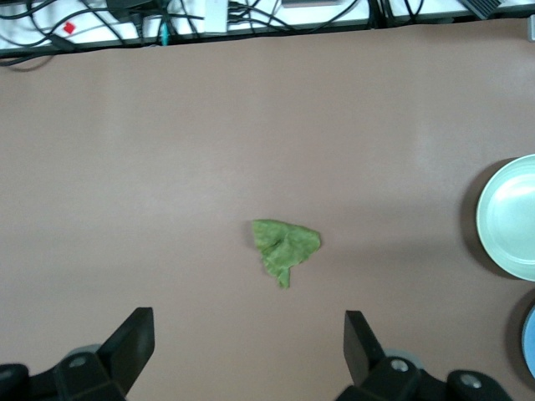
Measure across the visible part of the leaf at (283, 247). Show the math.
Real span ≈ 10.2 cm
Edge pixels: (252, 223), (302, 261)
Span in pixels = sqrt((302 - 252)^2 + (261 - 223)^2) = 63 px
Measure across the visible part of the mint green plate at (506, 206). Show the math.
Real span ≈ 16.2 cm
Edge pixels: (505, 165), (505, 270)
Span in pixels = 270 - 165 = 105 px
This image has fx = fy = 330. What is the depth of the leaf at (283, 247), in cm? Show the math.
Depth = focal length * real span / span in pixels = 330 * 10.2 / 63 = 53.4 cm
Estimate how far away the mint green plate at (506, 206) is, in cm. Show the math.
Depth = focal length * real span / span in pixels = 330 * 16.2 / 105 = 50.9 cm
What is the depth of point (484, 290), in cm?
52.0
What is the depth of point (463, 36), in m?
0.523
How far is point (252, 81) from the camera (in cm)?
53.9
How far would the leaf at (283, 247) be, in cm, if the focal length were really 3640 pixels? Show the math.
Depth = focal length * real span / span in pixels = 3640 * 10.2 / 63 = 589.3 cm
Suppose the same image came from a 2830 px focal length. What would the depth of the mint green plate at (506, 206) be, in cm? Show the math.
Depth = focal length * real span / span in pixels = 2830 * 16.2 / 105 = 436.6 cm
